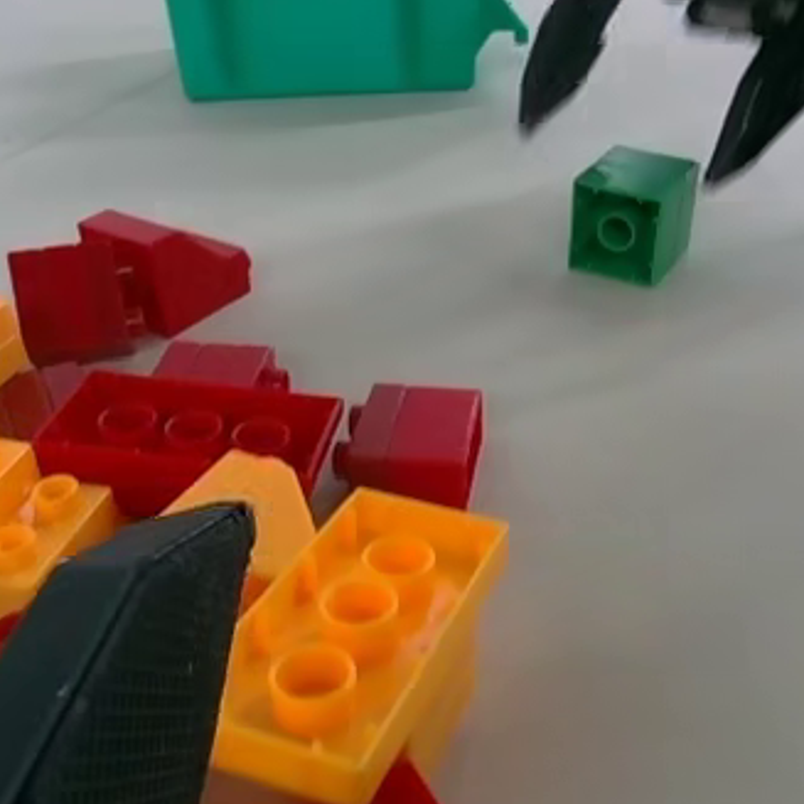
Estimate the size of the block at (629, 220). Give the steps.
Actual span ≈ 4.2 cm
Opposite edges: (619, 282), (642, 151)
Apparent span = √((642 - 619)² + (282 - 151)²) = 133 px
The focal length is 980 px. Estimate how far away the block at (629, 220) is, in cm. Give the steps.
Depth = focal length × actual span / apparent span = 980 × 4.2 / 133 = 30.9 cm
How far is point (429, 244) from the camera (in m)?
0.340
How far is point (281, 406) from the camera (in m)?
0.219
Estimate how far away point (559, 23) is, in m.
0.320
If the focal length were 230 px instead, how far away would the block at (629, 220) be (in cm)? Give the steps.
Depth = focal length × actual span / apparent span = 230 × 4.2 / 133 = 7.3 cm
